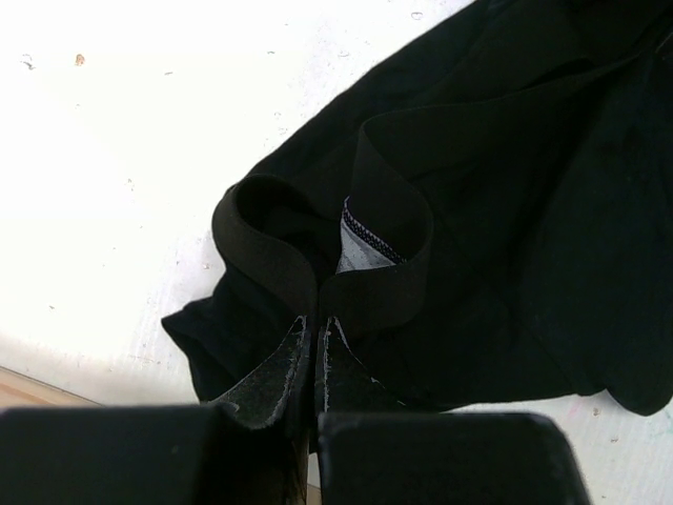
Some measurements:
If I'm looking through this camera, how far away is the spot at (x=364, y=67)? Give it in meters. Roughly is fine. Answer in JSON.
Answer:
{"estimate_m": 0.20}
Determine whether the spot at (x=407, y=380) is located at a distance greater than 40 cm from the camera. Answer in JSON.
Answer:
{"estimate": false}
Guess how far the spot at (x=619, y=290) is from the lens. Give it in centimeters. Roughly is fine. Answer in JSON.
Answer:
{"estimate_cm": 19}
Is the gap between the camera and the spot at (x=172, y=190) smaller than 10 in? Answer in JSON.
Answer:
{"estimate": true}
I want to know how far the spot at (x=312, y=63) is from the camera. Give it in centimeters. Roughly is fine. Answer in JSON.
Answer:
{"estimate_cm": 20}
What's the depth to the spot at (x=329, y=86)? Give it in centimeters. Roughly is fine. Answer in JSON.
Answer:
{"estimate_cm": 20}
